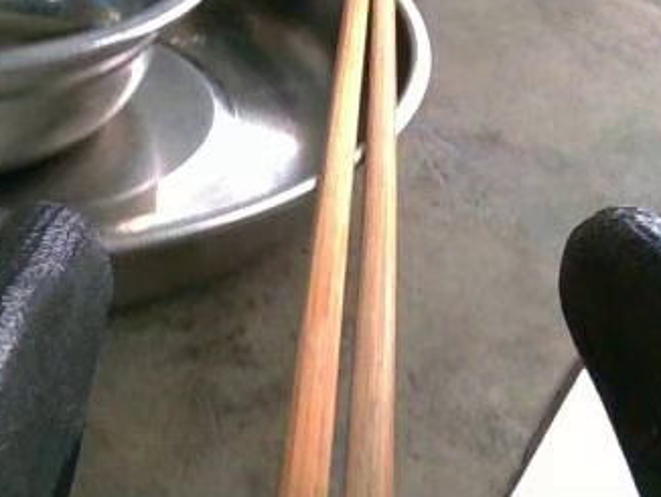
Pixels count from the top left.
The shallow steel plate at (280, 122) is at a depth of 21.6 centimeters.
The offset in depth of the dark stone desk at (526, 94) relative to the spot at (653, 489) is 17.9 centimeters.
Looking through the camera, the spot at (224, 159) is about 20.4 centimeters away.
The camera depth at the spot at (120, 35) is 14.9 centimeters.
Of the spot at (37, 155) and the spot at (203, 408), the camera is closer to the spot at (203, 408).
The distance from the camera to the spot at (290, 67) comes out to 22.8 centimeters.
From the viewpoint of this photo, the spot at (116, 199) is 18.6 centimeters away.
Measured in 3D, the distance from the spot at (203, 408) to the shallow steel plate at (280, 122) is 9.2 centimeters.
